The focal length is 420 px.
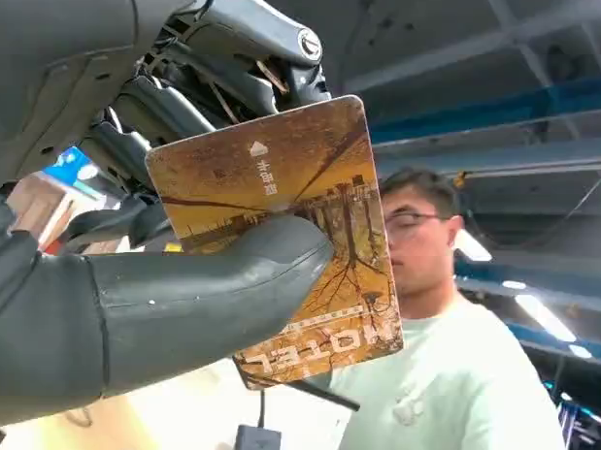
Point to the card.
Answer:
[310,167]

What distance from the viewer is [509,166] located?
7.420ft

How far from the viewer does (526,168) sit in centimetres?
220.6

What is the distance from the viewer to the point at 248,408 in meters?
0.457

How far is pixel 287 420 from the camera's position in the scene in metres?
0.480

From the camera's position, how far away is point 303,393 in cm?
49.5

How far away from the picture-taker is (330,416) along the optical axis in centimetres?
51.8
